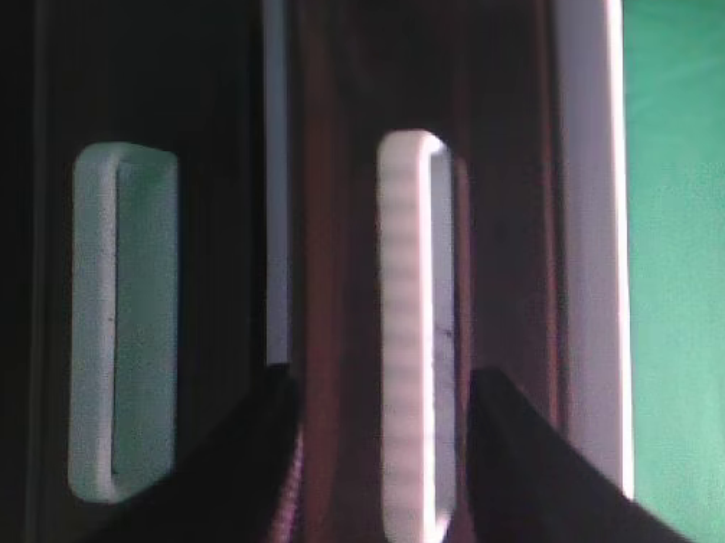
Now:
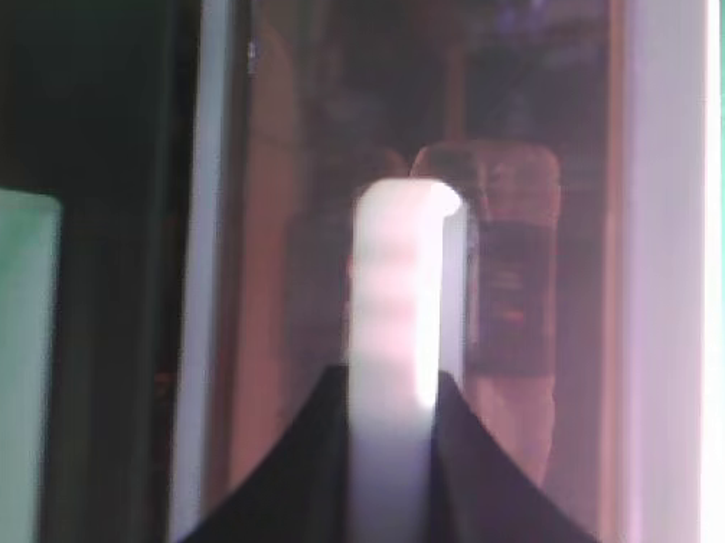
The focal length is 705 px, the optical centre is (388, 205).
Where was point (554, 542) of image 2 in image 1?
on the gripper
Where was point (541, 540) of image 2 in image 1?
on the gripper
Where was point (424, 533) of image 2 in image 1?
on the gripper
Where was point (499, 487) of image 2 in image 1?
on the gripper
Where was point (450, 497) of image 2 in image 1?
on the gripper
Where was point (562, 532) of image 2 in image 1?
on the gripper
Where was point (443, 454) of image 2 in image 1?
on the gripper
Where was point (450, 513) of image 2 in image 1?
on the gripper
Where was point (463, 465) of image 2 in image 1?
on the gripper
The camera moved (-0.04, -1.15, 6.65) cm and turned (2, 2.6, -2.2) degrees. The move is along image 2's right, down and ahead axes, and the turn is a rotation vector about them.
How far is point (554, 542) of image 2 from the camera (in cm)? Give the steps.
Match in image 1: it moves with the camera, so can't triangulate
Depth by eye ≈ 6.9 cm
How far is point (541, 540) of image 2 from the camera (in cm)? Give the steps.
Match in image 1: it moves with the camera, so can't triangulate
Depth by eye ≈ 6.9 cm
